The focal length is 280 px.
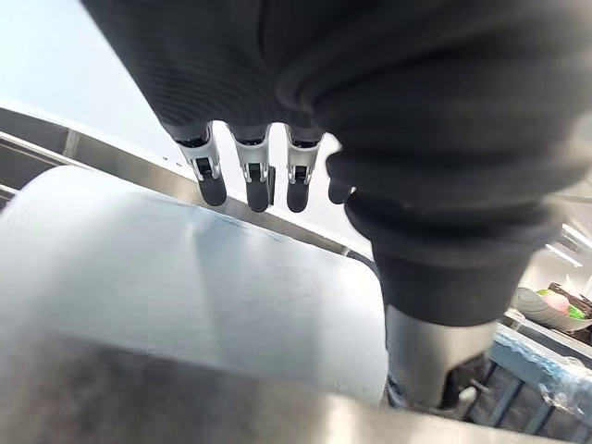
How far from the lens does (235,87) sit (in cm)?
6.7

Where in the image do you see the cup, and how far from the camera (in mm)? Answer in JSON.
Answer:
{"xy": [185, 296], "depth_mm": 69}

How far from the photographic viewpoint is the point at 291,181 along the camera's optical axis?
18.2cm

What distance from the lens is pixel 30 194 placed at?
0.061 metres

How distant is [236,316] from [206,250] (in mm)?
21

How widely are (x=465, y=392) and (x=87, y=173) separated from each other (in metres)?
0.120

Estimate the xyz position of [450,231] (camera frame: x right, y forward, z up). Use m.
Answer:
(0.029, 0.056, 0.000)

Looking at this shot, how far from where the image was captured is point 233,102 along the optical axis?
2.84 inches

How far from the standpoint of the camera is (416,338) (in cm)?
7.4

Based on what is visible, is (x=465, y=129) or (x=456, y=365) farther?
(x=456, y=365)

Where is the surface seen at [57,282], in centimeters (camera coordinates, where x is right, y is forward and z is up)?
(-4.8, 5.5, -1.0)

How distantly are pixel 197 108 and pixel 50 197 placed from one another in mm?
41

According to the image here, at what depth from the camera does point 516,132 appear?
4.6 centimetres

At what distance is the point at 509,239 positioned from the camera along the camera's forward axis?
0.056 metres

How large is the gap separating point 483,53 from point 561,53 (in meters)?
0.013

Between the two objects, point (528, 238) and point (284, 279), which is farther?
point (284, 279)

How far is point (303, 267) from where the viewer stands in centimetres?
8.5
